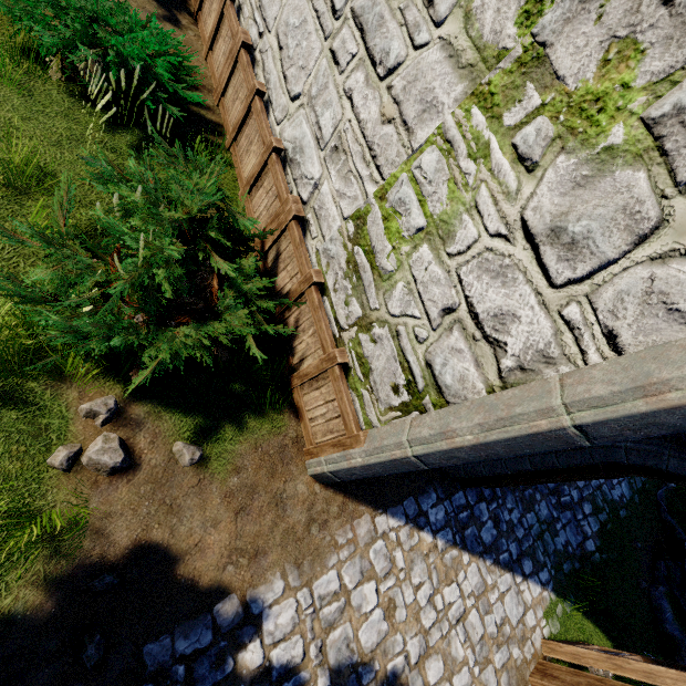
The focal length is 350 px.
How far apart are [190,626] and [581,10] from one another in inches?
218

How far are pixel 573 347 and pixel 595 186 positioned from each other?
1.02 m

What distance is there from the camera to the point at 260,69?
205 inches

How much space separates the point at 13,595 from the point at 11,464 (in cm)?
96

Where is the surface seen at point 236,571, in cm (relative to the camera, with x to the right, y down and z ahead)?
(-108, 230, 359)

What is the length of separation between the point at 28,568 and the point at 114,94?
18.3 feet

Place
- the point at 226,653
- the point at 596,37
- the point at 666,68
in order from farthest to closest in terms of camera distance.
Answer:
the point at 226,653 → the point at 596,37 → the point at 666,68

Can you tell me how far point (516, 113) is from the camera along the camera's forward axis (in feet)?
8.32

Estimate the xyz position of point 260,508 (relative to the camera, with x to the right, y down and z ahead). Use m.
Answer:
(-0.92, 1.83, 3.95)

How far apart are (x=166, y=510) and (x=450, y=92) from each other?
14.9 feet

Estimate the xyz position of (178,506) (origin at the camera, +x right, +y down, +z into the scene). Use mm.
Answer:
(-1617, 1603, 3493)

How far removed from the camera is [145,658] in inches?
117

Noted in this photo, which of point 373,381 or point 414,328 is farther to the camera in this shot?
point 373,381

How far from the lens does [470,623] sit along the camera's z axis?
16.8 ft

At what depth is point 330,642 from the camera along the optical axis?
388 cm

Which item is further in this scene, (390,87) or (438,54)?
(390,87)

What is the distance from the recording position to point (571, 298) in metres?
2.36

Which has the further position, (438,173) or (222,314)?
(222,314)

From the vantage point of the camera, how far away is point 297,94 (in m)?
4.56

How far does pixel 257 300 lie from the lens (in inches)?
157

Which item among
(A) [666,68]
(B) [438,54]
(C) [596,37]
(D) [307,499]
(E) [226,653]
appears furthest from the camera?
(D) [307,499]

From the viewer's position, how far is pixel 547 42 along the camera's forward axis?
2.36m

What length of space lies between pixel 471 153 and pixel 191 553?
4356mm
